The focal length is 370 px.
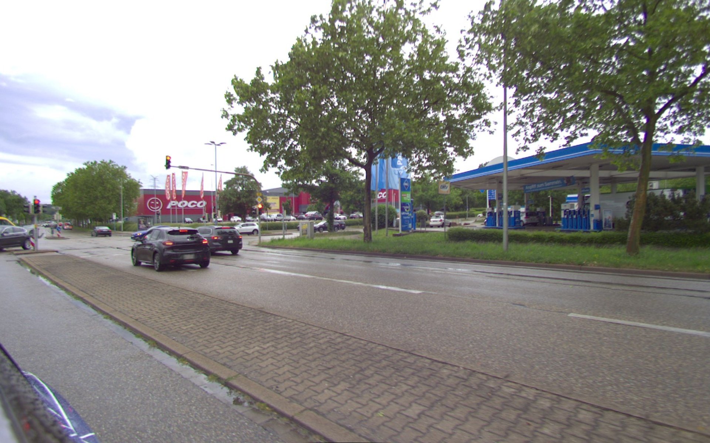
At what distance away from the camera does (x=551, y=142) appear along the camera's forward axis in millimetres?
15522

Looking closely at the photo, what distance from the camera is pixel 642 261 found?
11.4 metres

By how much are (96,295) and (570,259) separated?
13.6 m

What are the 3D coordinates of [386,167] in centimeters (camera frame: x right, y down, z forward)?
(275, -375, 2701)

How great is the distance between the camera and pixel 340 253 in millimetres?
19583

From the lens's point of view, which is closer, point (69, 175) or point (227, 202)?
point (227, 202)

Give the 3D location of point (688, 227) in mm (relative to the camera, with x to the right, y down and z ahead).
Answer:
(13419, 293, 14616)

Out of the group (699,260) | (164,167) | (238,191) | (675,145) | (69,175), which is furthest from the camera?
(69,175)

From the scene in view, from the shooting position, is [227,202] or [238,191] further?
[238,191]

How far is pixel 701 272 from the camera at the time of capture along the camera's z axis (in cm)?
1001

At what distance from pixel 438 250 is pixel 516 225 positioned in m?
19.4

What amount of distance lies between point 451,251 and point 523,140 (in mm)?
5700

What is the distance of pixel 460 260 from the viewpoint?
576 inches

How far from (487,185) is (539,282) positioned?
32833 millimetres

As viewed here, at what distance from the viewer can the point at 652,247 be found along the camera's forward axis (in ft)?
43.3

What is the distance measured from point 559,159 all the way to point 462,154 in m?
9.13

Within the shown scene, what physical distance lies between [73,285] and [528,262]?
45.2 ft

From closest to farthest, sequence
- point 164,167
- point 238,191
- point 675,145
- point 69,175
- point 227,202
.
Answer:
point 675,145 → point 164,167 → point 227,202 → point 238,191 → point 69,175

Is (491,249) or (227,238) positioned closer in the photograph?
(491,249)

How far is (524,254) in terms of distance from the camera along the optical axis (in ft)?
44.4

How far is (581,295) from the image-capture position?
296 inches

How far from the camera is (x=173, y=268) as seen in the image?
11.9 meters

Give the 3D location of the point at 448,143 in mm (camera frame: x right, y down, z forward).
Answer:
(4564, -3458, 16982)
